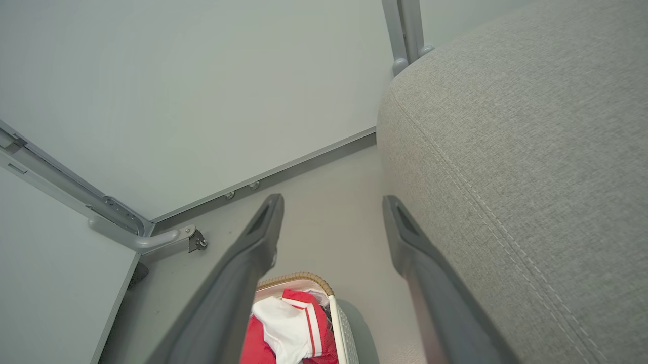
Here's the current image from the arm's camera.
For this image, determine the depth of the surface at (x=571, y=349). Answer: Maybe 12.9 cm.
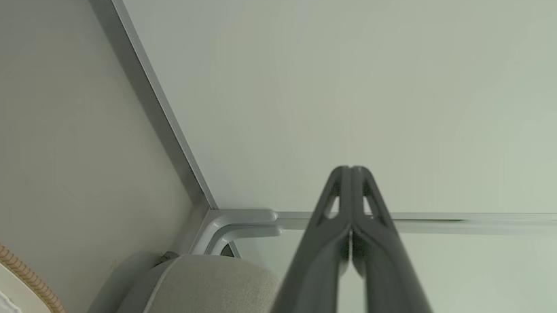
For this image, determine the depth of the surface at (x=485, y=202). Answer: Maybe 70.6 cm.
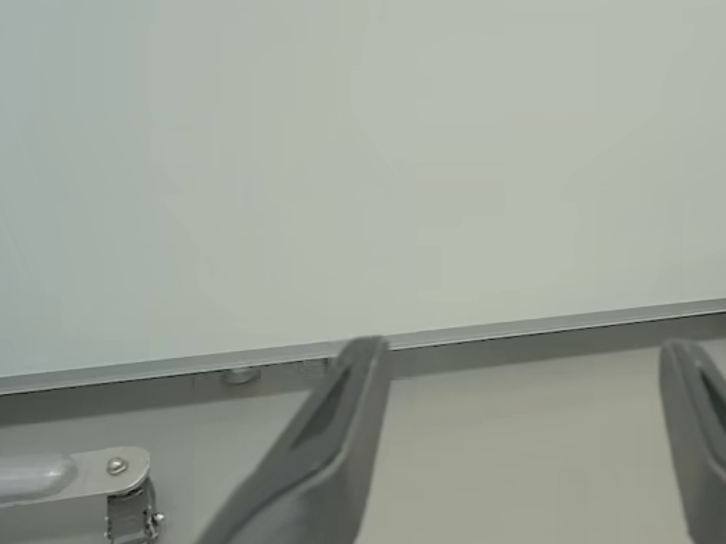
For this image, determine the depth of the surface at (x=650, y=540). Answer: Maybe 54.0 cm.
